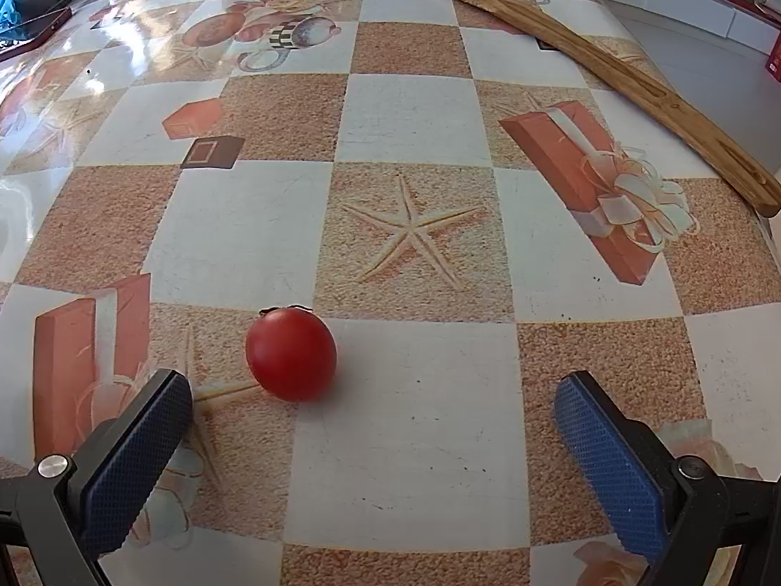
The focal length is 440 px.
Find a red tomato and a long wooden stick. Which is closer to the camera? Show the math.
Red tomato: pixel (289, 346), depth ≈ 10.2 cm
Long wooden stick: pixel (694, 135), depth ≈ 15.9 cm
Compare the depths: 10.2 < 15.9
Closer: red tomato
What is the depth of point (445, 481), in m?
0.098
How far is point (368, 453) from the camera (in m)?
0.103
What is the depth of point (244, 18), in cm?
25.5
